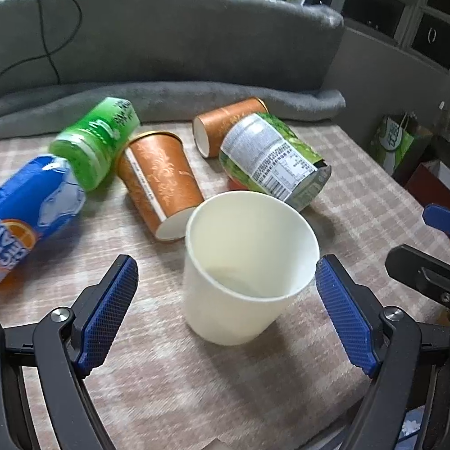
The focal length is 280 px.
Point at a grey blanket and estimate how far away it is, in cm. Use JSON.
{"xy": [38, 111], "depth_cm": 29.3}
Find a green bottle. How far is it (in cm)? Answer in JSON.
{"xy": [93, 142], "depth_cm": 23.5}
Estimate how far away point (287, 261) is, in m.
0.164
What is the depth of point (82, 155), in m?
0.224
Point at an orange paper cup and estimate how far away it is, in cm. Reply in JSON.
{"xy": [153, 168], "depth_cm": 22.5}
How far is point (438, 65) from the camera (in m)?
1.334
